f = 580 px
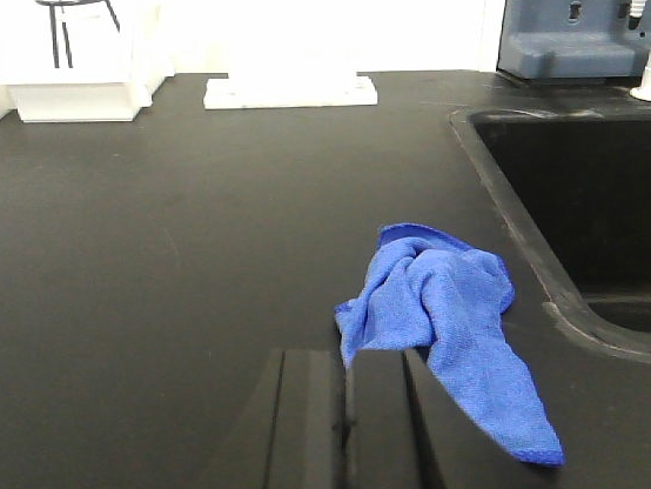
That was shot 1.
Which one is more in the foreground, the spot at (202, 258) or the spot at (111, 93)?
spot at (202, 258)
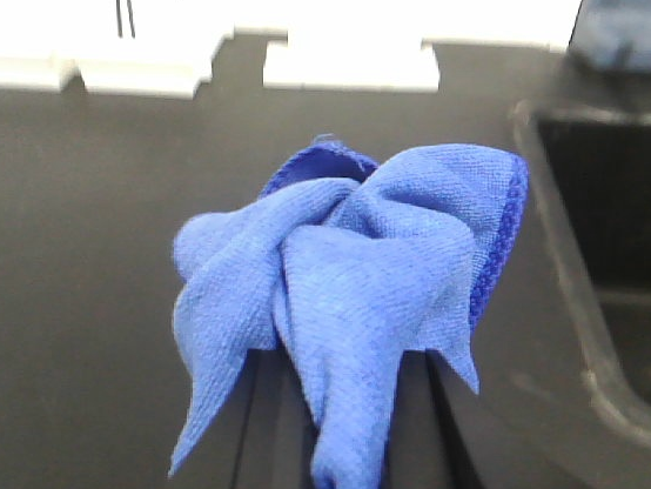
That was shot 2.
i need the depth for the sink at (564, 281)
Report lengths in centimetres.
46.5
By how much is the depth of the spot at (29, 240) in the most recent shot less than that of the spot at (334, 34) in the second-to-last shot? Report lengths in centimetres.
20.8
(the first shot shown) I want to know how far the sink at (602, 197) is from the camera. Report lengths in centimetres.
74.7
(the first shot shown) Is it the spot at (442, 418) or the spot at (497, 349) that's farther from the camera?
spot at (497, 349)
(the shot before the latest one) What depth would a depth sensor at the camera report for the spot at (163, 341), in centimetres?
36.4
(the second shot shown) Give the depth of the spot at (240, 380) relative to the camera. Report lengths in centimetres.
10.3
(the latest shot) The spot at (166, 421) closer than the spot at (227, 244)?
no
